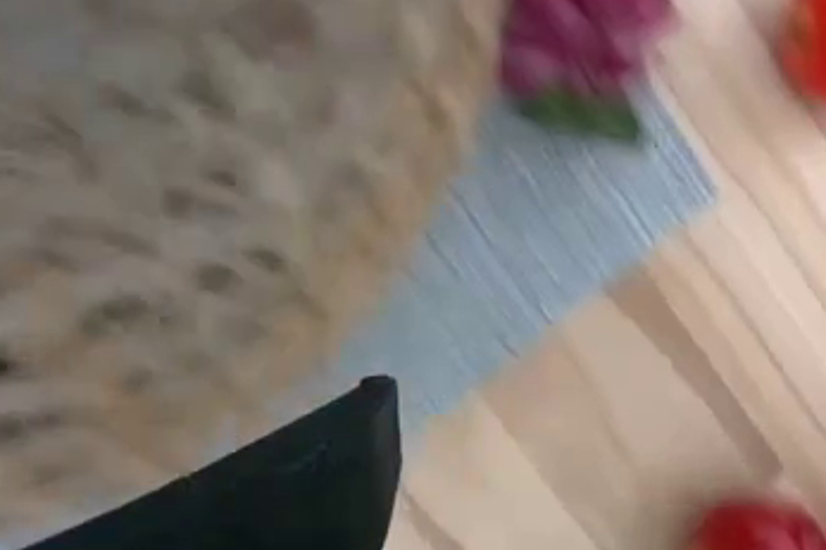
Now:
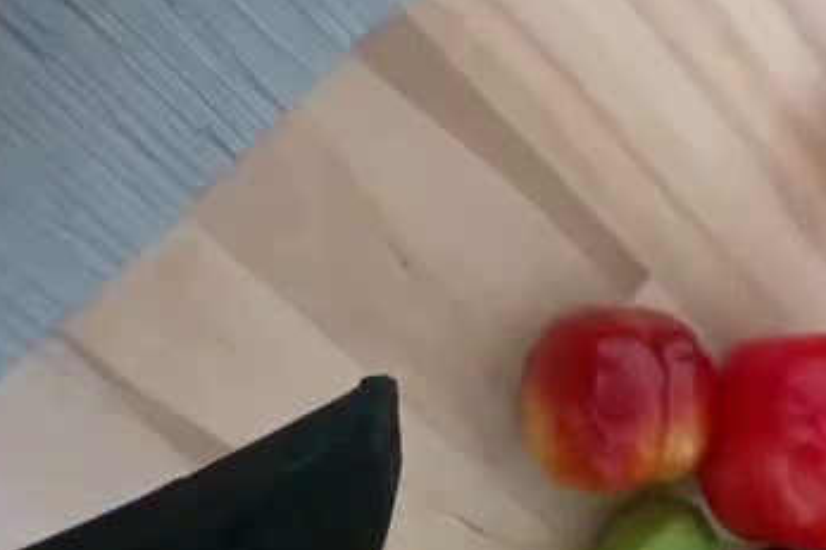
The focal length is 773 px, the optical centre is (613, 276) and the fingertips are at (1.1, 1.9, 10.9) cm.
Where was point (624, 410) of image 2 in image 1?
out of view
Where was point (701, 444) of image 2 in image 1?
out of view
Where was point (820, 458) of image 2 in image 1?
out of view
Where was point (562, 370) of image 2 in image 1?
[725, 542]
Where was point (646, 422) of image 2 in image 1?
out of view
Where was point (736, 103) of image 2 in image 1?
out of view
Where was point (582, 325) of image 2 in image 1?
[740, 509]
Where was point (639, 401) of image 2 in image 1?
out of view
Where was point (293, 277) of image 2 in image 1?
[538, 445]
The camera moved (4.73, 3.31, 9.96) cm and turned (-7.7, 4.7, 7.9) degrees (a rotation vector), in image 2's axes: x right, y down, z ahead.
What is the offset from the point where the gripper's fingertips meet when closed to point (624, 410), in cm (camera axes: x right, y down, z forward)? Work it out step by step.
Match in image 1: out of view, so can't triangulate
Estimated depth ≈ 22.6 cm
Right of the camera = (x - centre x) · depth / focal length = (624 - 613) · 22.6 / 773 = 0.3 cm
Down from the camera = (y - centre y) · depth / focal length = (410 - 276) · 22.6 / 773 = 3.9 cm
From the fingertips = (right, down, depth) - fingertips = (0.3, 3.9, 22.6) - (1.1, 1.9, 10.9) = (-0.8, 2.0, 11.7) cm
Between the fingers? no
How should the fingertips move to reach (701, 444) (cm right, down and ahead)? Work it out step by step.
Match in image 1: out of view, so can't triangulate
Estimated depth ≈ 23.8 cm
Right of the camera = (x - centre x) · depth / focal length = (701 - 613) · 23.8 / 773 = 2.7 cm
Down from the camera = (y - centre y) · depth / focal length = (444 - 276) · 23.8 / 773 = 5.2 cm
From the fingertips = (right, down, depth) - fingertips = (2.7, 5.2, 23.8) - (1.1, 1.9, 10.9) = (1.6, 3.3, 12.9) cm
Between the fingers? no
